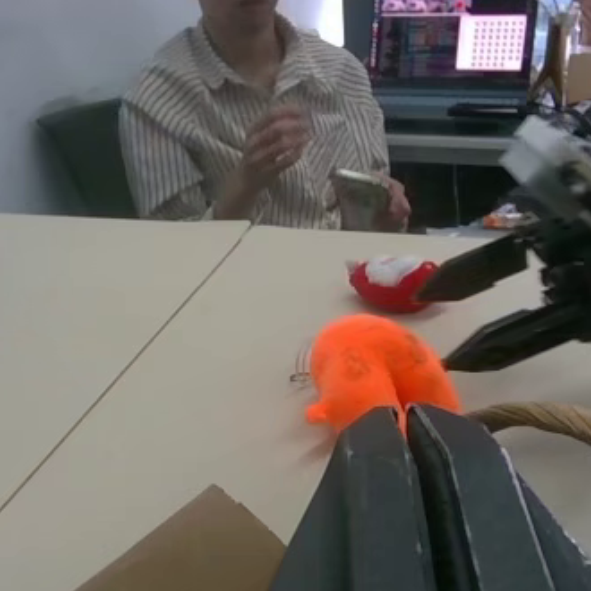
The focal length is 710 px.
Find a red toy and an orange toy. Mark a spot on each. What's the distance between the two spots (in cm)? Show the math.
Red toy: at (387, 282), depth ≈ 57.0 cm
Orange toy: at (368, 362), depth ≈ 41.8 cm
Difference across the image ≈ 7.3 cm
Depth difference = 57.0 - 41.8 = 15.2 cm
Distance = √(difference across the image² + depth difference²) = √(7.3² + 15.2²) = 16.9 cm
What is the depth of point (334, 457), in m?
0.08
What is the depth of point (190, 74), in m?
1.09
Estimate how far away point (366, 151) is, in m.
1.23
